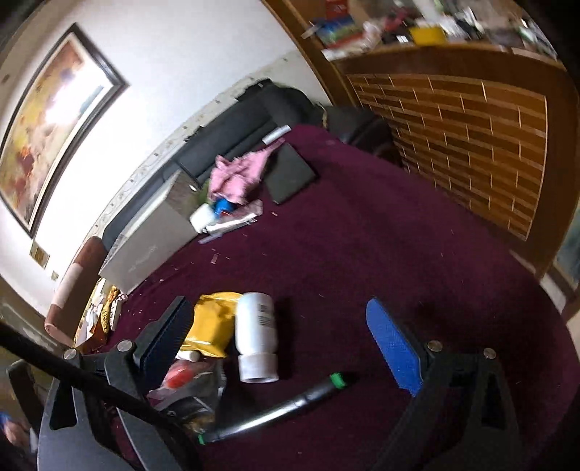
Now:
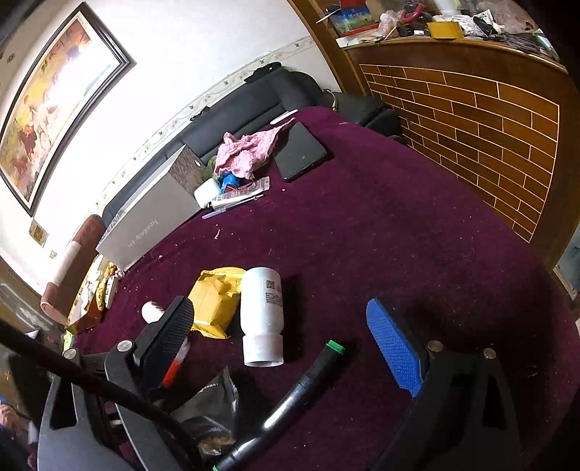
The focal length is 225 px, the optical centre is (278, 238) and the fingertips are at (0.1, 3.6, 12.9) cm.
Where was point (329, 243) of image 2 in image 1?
[319, 264]
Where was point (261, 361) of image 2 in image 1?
[256, 377]
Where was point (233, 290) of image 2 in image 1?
[231, 312]
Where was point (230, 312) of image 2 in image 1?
[228, 333]
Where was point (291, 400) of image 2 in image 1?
[285, 411]
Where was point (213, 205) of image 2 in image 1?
[209, 230]
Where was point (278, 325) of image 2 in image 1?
[272, 345]
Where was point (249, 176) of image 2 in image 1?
[242, 201]
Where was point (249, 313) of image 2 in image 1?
[244, 335]
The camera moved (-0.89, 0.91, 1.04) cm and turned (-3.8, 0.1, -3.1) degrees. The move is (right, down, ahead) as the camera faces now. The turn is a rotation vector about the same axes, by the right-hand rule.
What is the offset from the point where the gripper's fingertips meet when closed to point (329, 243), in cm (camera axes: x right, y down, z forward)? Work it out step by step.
Match in image 1: (319, 264)
Lens distortion: small
Without the rotation = (319, 264) rotated by (3.8, -0.1, 3.1) degrees = (317, 251)
Shift in x = 317 - 329 = -12 px
Pixels from centre = 317 - 278 = 39 px
Depth = (focal length * move right - pixels from centre * move ahead) / shift = (225 * (-0.89) - 39 * 1.04) / (-12) = (-200.25 - 40.56) / (-12) = -240.81 / (-12) = 20.1 cm
Right of the camera = (x - centre x) * depth / focal length = (329 - 278) * 20.1 / 225 = 4.6 cm
Down from the camera = (y - centre y) * depth / focal length = (243 - 238) * 20.1 / 225 = 0.4 cm
From the fingertips = (right, down, depth) - fingertips = (4.6, 0.4, 20.1) - (0.1, 3.6, 12.9) = (4.5, -3.2, 7.2) cm
Between the fingers? no
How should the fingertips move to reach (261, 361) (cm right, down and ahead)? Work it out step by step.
Match in image 1: (256, 377)
Lens distortion: too large to triangulate
Depth: about 13.7 cm
Right of the camera: about -1.2 cm
Down from the camera: about 8.4 cm
From the fingertips = (right, down, depth) - fingertips = (-1.2, 8.4, 13.7) - (0.1, 3.6, 12.9) = (-1.3, 4.8, 0.8) cm
Between the fingers? no
